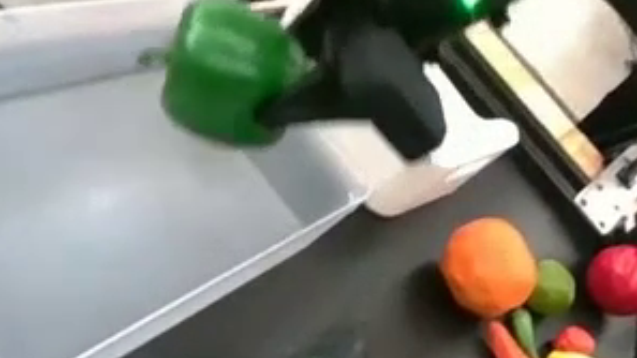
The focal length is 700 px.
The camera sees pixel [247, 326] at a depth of 17.2 in.
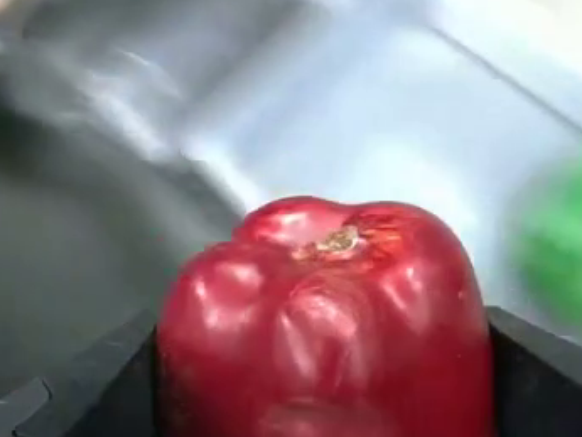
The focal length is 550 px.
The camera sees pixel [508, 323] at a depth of 3.8 in.
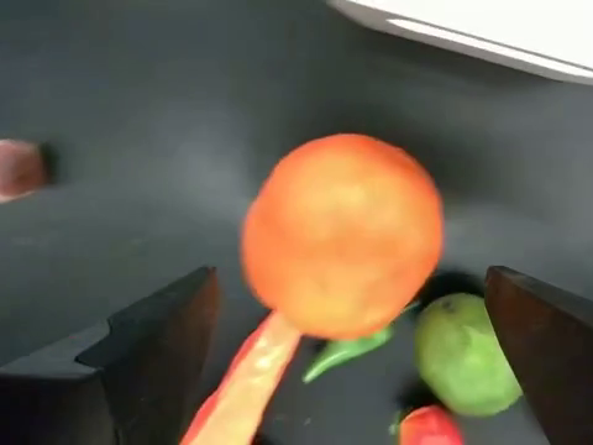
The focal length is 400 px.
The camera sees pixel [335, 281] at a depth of 5.2 in.
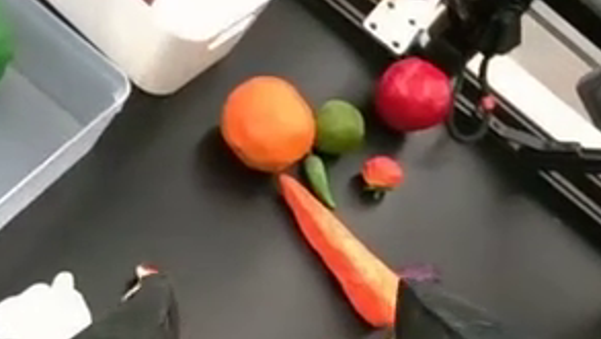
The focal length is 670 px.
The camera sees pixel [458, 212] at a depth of 25.7 in.
